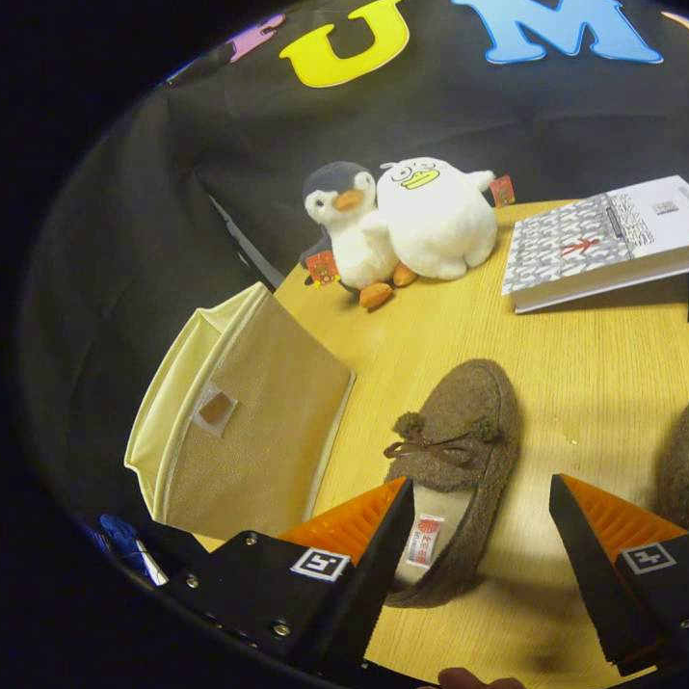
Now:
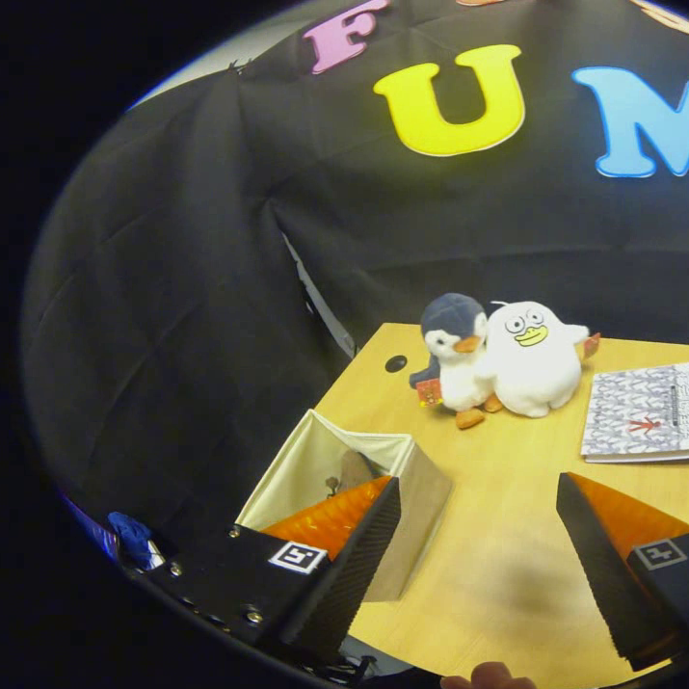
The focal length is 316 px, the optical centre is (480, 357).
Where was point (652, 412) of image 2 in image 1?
[587, 233]
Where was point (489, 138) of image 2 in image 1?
[380, 59]
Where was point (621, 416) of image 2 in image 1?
[548, 246]
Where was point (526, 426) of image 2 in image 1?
[440, 290]
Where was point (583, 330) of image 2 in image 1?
[487, 173]
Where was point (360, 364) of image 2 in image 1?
[283, 289]
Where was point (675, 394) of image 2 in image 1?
[613, 212]
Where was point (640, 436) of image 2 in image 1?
[575, 256]
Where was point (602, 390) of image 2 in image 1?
[525, 232]
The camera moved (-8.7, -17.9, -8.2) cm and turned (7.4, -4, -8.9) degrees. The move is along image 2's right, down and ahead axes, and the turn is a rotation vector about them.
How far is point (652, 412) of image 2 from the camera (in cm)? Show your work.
Match in image 1: (587, 233)
Lens distortion: too large to triangulate
Estimated depth ≈ 39.4 cm
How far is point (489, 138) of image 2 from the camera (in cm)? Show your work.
Match in image 1: (380, 59)
Lens distortion: too large to triangulate
Estimated depth ≈ 47.0 cm
